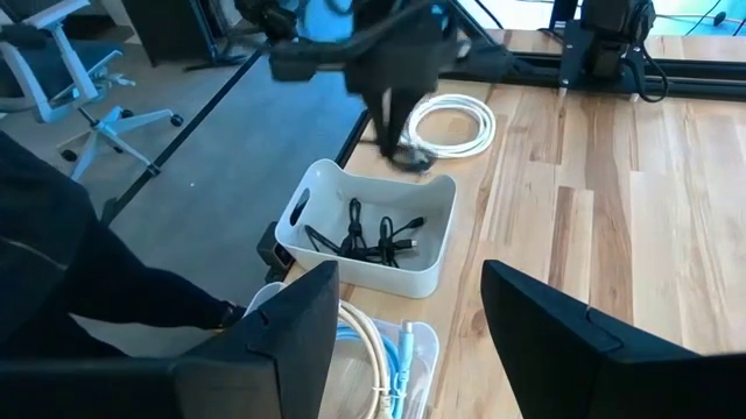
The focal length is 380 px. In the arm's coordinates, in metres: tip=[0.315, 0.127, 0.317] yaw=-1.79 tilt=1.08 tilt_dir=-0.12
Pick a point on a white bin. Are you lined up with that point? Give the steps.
White bin: pixel (405, 201)
Where the gripper would land, going straight down: below the image
Offset right in the image ≈ -0.029 m
Offset up in the image ≈ 0.292 m
Image right, in the arm's axes = (cos(yaw), sin(yaw)) = (cos(-1.79), sin(-1.79)) = (-0.217, -0.976)
Image up, in the arm's axes = (-sin(yaw), cos(yaw)) = (0.976, -0.217)
Move = offset right × image right + offset up × image up = -0.029 × (-0.217, -0.976) + 0.292 × (0.976, -0.217) = (0.291, -0.035) m
Goal = tip + move = (0.315, 0.127) + (0.291, -0.035) = (0.606, 0.092) m
Length of the move = √(0.291² + (-0.035)²) = 0.293 m
Lined up (within 0.02 m)? 0.293 ≥ 0.02, so no
